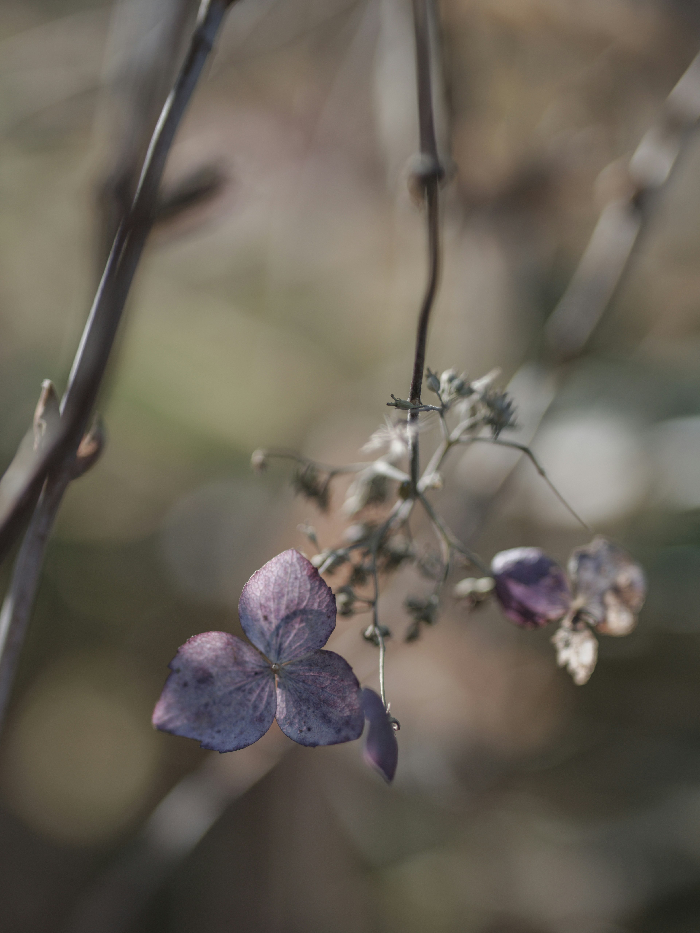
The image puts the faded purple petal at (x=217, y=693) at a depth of 8.2 cm.
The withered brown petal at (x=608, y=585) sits 10.8 cm from the camera.
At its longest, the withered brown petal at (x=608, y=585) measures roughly 1.5 cm.
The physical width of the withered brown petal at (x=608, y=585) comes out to 1.1 cm.
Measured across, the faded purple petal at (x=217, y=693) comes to 1.4 cm.
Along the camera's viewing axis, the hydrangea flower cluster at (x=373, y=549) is 10.6 cm out.
